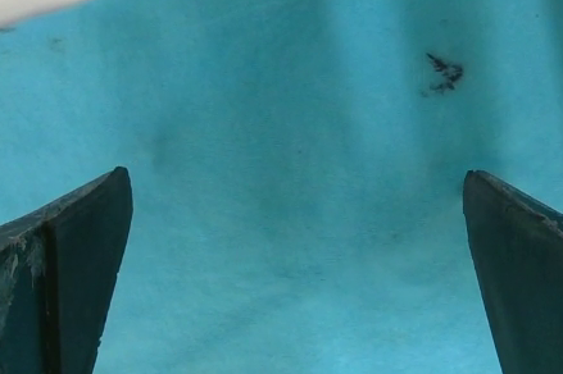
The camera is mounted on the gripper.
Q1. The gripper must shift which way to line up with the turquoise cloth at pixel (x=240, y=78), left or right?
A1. Left.

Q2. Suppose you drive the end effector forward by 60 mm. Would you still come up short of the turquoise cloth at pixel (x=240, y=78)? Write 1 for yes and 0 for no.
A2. 0

